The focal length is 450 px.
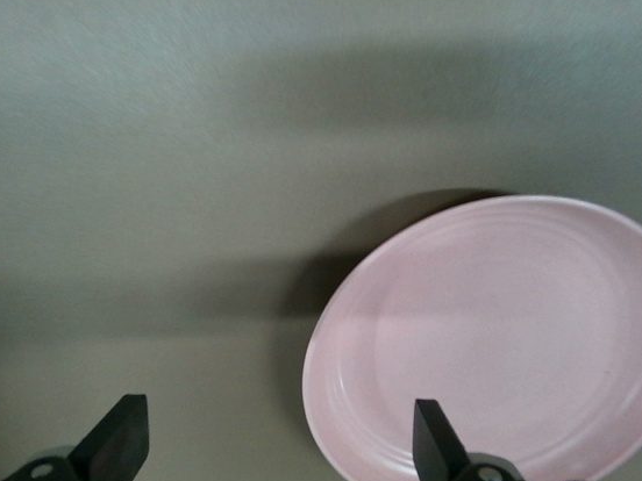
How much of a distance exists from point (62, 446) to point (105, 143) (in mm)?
189

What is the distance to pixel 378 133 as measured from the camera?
207mm

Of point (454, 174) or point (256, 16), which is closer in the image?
point (256, 16)

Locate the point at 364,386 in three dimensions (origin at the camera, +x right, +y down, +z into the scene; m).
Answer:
(0.024, 0.082, 0.251)

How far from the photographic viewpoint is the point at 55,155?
0.203 m

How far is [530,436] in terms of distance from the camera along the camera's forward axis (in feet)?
0.885

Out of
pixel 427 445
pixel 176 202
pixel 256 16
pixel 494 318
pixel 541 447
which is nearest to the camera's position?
pixel 427 445

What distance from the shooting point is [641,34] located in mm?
198

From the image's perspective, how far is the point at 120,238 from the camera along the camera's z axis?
0.717 feet

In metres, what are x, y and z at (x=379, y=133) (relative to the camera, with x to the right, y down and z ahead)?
(0.027, -0.049, 0.207)

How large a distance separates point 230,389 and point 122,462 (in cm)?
12.6

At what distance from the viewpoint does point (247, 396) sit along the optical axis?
0.256m

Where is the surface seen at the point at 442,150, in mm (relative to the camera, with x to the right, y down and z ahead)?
(56, -42, 211)

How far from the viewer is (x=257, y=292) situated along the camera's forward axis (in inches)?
9.17

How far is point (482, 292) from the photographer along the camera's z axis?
0.236 meters

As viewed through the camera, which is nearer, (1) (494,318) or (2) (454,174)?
(2) (454,174)

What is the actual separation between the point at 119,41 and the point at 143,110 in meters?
0.029

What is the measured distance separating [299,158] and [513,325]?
0.146 m

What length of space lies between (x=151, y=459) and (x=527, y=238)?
9.89 inches

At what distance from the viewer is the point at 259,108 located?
0.201m

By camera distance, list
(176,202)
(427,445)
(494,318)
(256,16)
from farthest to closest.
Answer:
(494,318) → (176,202) → (256,16) → (427,445)

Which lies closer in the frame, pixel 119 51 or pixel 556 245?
pixel 119 51

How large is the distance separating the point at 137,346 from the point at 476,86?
0.702 feet
